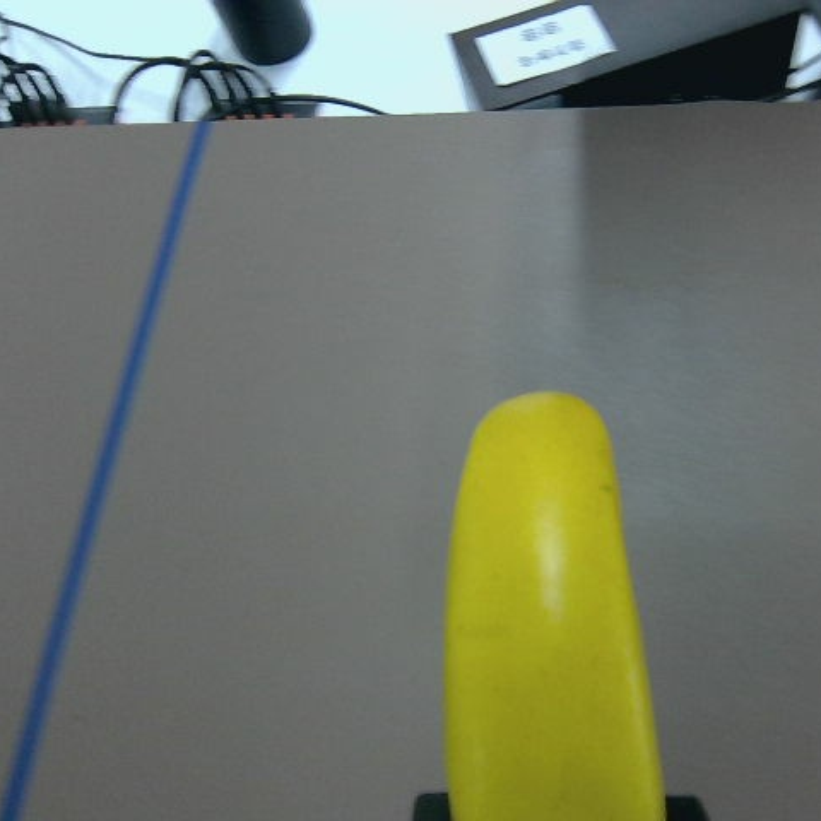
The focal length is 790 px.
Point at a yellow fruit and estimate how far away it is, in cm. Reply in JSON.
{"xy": [551, 734], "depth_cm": 12.6}
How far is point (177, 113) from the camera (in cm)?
61.8
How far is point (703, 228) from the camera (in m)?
0.411
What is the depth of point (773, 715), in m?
0.311
